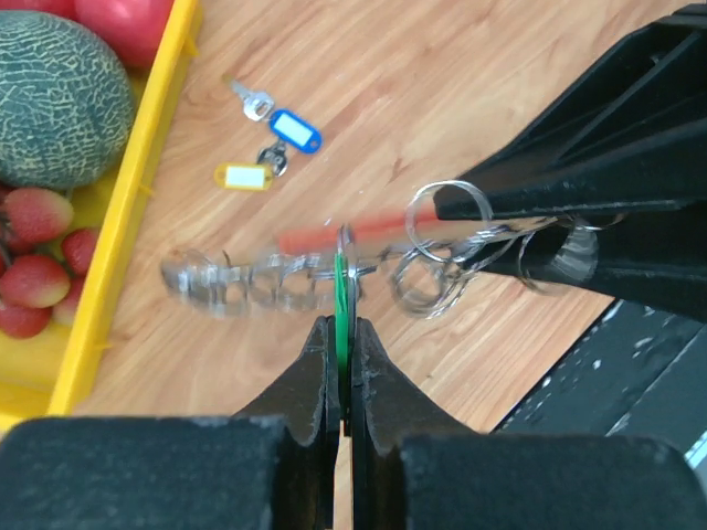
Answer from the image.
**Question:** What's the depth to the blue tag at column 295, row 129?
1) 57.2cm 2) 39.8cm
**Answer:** 2

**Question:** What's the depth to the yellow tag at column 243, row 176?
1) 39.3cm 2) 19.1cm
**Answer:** 1

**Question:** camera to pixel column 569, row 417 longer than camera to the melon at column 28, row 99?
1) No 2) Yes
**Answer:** 2

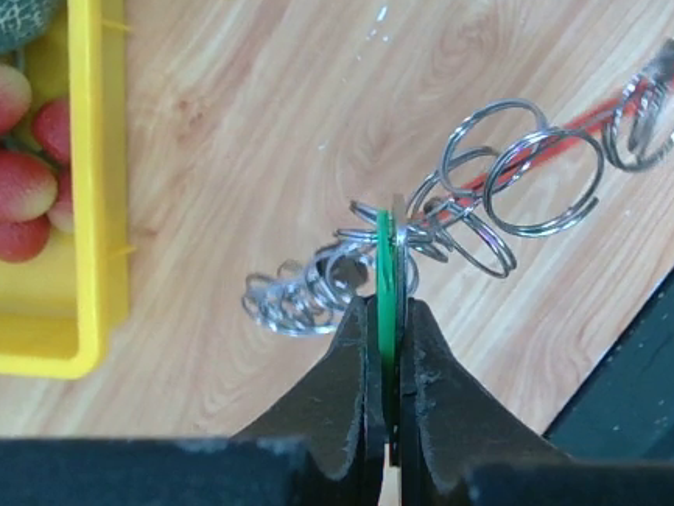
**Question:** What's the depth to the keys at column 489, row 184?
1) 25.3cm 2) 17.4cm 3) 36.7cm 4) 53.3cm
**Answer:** 3

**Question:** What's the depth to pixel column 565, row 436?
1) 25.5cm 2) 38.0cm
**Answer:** 2

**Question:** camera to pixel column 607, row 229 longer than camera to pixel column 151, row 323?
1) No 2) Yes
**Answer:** 1

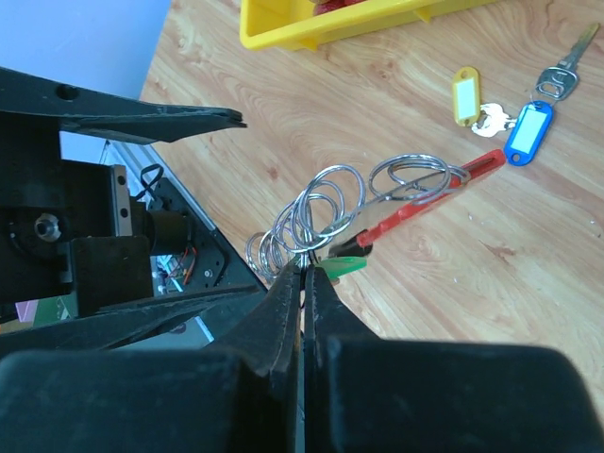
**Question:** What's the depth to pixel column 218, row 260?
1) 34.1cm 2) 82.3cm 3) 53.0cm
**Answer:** 3

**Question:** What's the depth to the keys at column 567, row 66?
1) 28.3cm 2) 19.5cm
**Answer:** 1

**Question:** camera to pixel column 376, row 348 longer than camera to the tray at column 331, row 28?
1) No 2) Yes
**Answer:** 1

